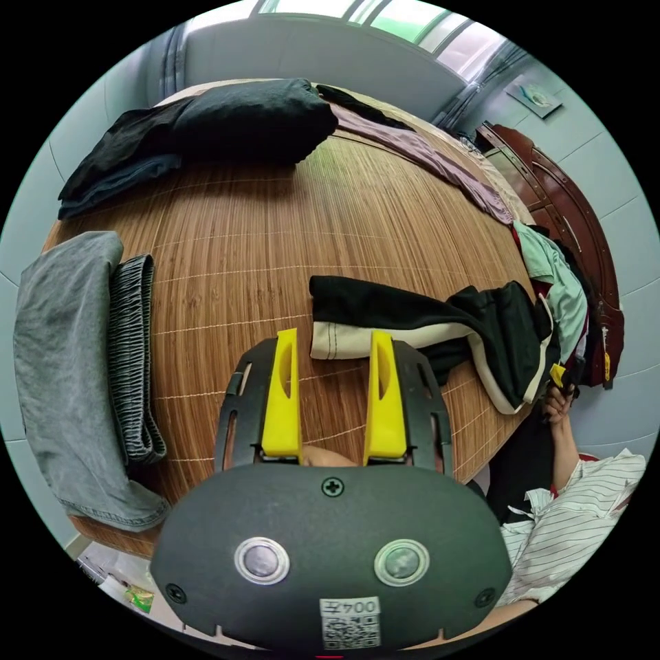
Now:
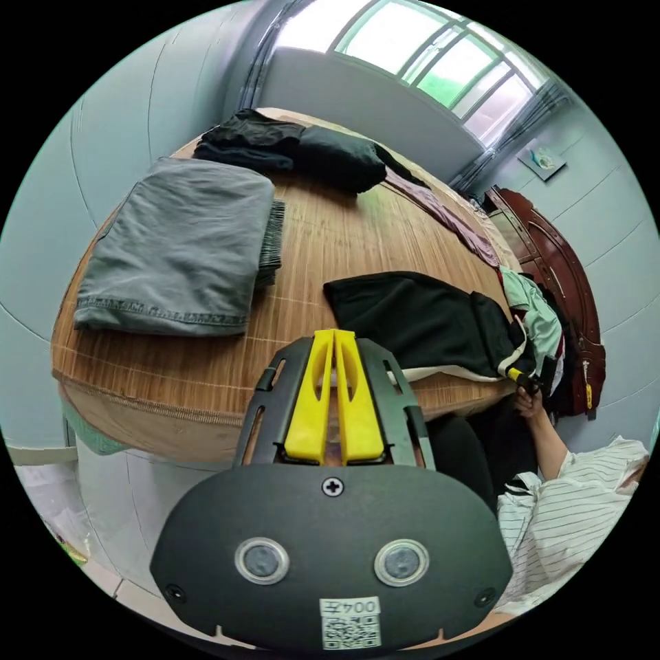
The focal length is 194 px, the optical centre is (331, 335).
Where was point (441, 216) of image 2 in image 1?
[436, 166]
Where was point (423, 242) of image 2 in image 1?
[420, 220]
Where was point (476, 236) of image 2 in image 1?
[481, 186]
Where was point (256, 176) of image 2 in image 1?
[92, 243]
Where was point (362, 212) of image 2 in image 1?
[306, 196]
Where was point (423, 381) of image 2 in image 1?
hidden
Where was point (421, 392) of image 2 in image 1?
hidden
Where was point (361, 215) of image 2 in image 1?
[304, 204]
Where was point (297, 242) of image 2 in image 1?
[181, 334]
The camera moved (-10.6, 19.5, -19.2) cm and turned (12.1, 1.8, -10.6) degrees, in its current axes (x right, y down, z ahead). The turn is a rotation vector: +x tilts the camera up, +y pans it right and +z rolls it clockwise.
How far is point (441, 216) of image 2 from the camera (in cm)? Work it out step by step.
Same point in image 1: (436, 166)
Lens distortion: too large to triangulate
Depth by eye ≈ 74.9 cm
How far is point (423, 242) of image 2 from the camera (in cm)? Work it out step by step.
Same point in image 1: (420, 220)
Lens distortion: too large to triangulate
Depth by eye ≈ 58.7 cm
